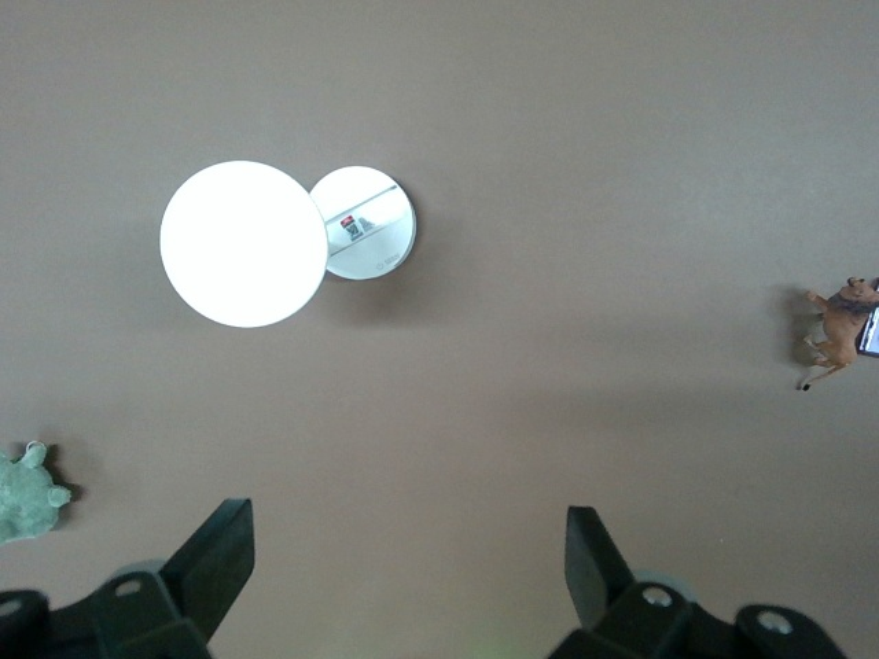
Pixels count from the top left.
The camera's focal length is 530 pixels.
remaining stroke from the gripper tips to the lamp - 8.7 inches.
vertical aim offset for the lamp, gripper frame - 4.3 inches up.
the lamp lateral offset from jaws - 5.0 inches left.
